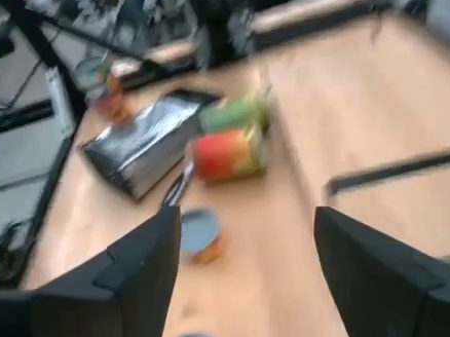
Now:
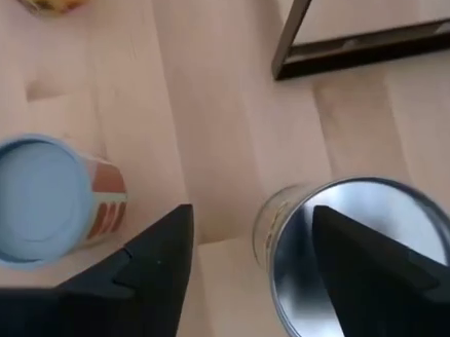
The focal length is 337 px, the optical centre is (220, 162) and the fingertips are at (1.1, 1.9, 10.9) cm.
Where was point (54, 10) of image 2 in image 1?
[202, 262]
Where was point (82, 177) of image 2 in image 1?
out of view
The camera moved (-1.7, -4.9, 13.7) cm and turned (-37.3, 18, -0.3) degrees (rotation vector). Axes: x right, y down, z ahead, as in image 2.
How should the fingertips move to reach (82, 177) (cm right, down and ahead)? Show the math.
Same point in image 1: out of view, so can't triangulate
Depth by eye ≈ 16.1 cm
Right of the camera = (x − centre x) × depth ÷ focal length = (82 − 220) × 16.1 ÷ 337 = -6.6 cm
Down from the camera = (y − centre y) × depth ÷ focal length = (177 − 162) × 16.1 ÷ 337 = 0.7 cm
From the fingertips = (right, down, depth) − fingertips = (-6.6, 0.7, 16.1) − (1.1, 1.9, 10.9) = (-7.7, -1.2, 5.2) cm
Between the fingers? no
